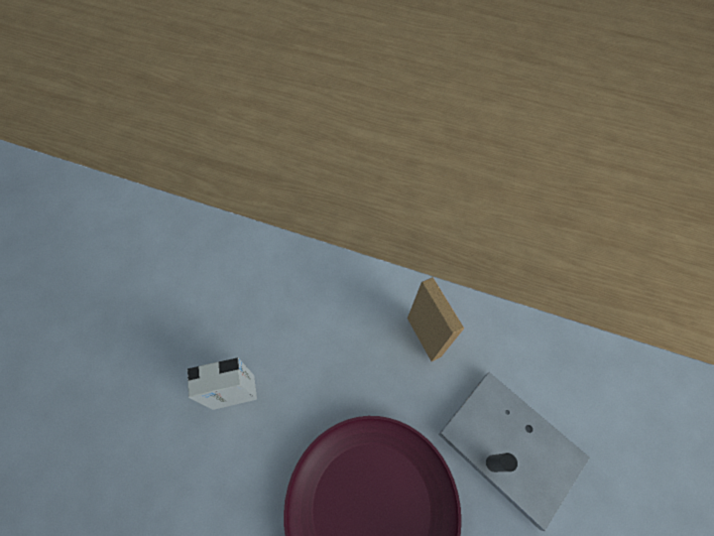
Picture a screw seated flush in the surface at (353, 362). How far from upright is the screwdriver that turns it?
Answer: 0°
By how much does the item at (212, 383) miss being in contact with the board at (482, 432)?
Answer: 18.5 centimetres
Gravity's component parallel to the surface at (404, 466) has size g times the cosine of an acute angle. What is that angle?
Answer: 90°
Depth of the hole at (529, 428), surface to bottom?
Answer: 0.7 centimetres
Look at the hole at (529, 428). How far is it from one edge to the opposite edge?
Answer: 0.8 centimetres
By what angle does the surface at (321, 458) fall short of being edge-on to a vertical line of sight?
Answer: 64°
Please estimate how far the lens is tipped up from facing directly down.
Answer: 27°
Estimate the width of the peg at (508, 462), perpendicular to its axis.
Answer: 1.5 centimetres
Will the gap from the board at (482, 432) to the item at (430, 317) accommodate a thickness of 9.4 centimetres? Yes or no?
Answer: No
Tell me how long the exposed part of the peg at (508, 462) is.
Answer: 4.1 centimetres
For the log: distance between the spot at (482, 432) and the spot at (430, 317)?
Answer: 12.5 centimetres
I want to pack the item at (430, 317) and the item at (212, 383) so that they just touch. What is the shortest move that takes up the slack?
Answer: 17.5 centimetres
